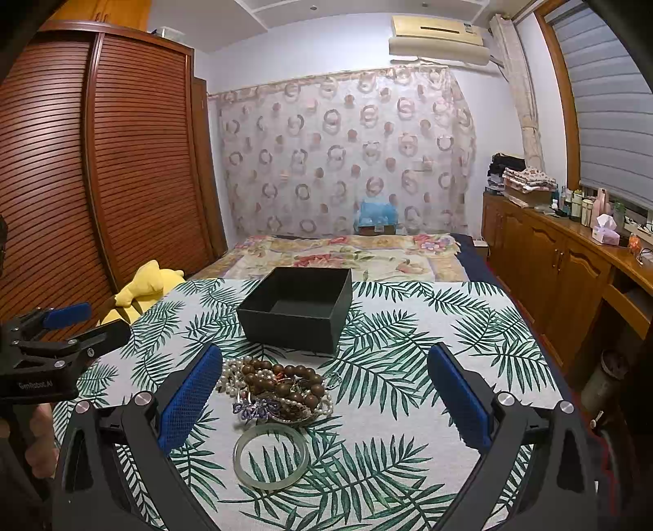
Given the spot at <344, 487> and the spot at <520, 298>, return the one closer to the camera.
spot at <344, 487>
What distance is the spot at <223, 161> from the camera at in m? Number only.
2.15
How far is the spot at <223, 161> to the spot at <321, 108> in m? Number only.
1.07
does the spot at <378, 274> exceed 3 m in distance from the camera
No
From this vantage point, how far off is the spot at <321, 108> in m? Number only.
1.82
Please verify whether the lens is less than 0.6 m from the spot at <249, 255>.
No
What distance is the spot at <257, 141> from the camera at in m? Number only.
2.02
